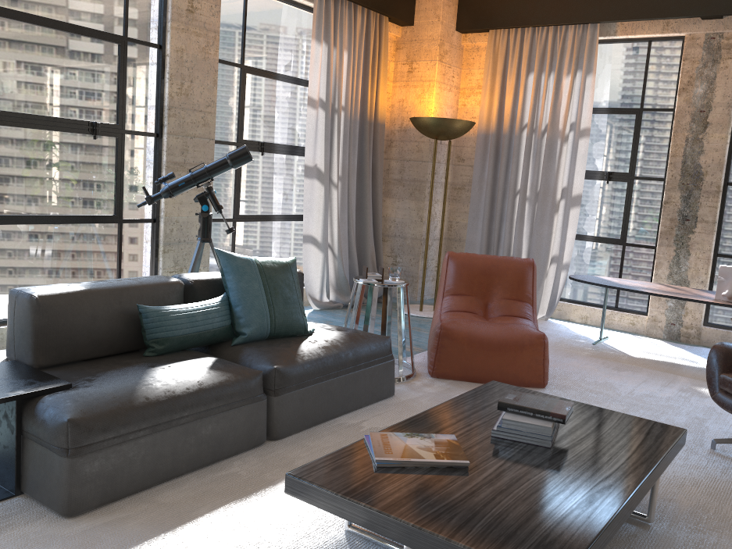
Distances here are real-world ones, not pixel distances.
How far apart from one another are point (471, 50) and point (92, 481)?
6036 mm

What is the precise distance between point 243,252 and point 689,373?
144 inches

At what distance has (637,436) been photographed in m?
2.76

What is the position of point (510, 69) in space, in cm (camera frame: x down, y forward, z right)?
(-202, 680, 143)

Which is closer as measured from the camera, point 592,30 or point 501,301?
point 501,301

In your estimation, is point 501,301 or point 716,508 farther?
point 501,301

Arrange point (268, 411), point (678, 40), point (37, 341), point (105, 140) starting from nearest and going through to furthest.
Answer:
point (37, 341) < point (268, 411) < point (105, 140) < point (678, 40)

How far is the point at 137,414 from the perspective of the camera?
2.61 m

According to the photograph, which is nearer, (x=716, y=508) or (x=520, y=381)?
(x=716, y=508)

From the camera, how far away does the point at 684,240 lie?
6118 millimetres

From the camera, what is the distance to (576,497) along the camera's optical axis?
216 centimetres

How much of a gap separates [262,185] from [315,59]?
1.19 meters

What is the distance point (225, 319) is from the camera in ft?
11.4

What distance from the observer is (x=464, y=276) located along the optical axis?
496cm

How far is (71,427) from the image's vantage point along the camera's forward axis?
2.42 meters

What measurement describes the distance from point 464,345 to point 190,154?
2.53 meters

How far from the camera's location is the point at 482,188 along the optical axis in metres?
7.10

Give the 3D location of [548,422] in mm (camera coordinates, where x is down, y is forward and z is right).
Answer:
(558, 2612, 689)

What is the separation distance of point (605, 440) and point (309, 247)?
4038mm

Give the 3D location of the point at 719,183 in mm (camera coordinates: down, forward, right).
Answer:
(-789, 5927, 3048)

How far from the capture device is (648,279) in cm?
642

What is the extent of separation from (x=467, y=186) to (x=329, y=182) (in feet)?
5.69

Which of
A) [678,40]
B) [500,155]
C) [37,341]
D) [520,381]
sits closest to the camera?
[37,341]
